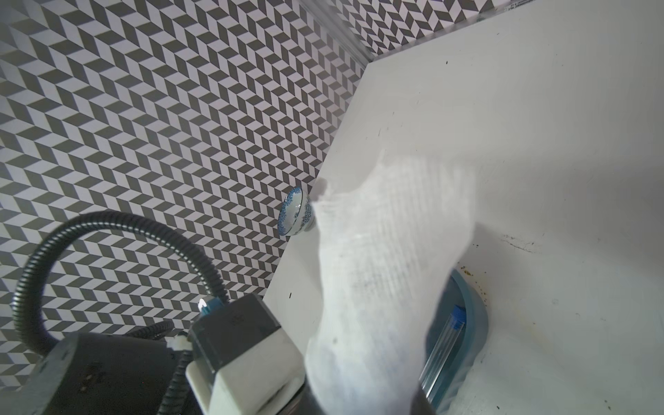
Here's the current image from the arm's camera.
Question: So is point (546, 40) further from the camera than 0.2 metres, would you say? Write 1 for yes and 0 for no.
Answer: 1

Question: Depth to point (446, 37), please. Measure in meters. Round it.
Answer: 0.42 metres

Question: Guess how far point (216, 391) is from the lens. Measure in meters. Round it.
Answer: 0.09 metres

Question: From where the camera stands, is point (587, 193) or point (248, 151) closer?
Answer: point (587, 193)

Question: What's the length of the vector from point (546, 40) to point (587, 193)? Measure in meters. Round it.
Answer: 0.20 metres

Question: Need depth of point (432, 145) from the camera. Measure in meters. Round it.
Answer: 0.35 metres

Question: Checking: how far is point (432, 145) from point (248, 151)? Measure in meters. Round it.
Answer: 0.44 metres

